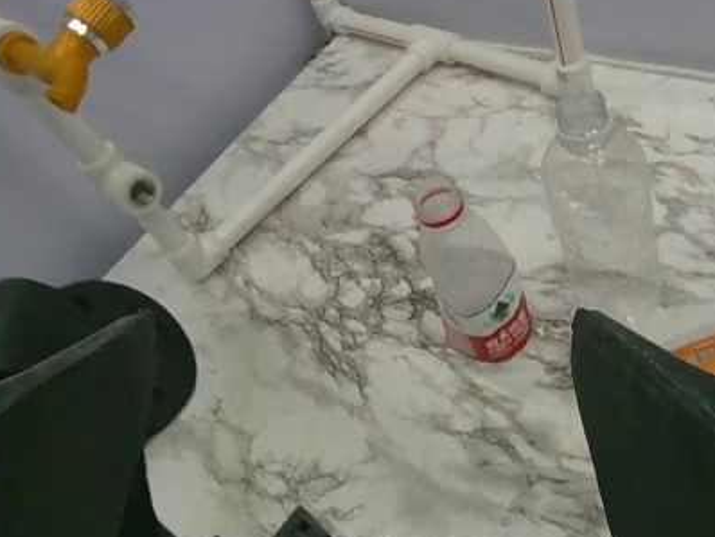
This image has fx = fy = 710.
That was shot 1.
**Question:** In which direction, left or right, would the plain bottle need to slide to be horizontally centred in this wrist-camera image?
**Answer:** left

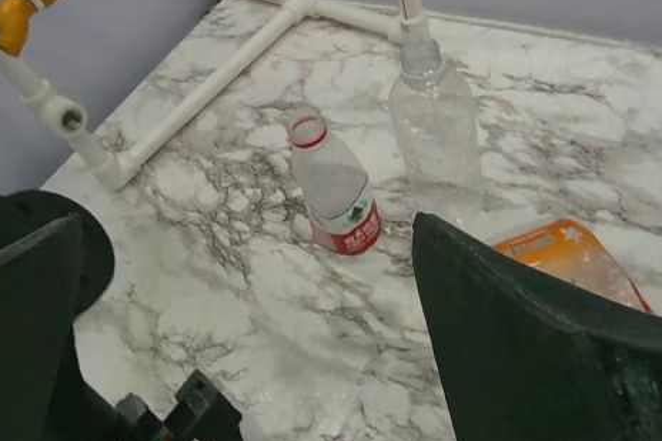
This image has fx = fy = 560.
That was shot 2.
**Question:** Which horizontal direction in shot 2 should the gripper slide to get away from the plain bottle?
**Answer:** left

